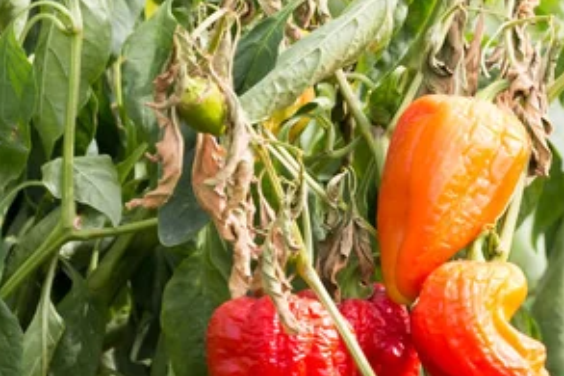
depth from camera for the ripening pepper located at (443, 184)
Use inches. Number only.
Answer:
46.5
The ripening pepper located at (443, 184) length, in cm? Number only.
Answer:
10.7
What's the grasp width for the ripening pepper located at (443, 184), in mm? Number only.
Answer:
64
